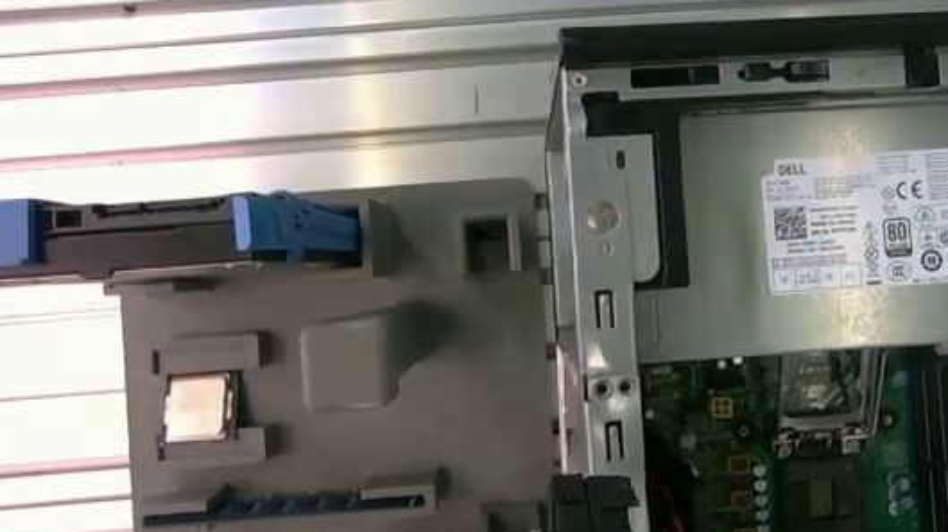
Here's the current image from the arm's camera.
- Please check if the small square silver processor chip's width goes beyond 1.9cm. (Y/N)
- Y
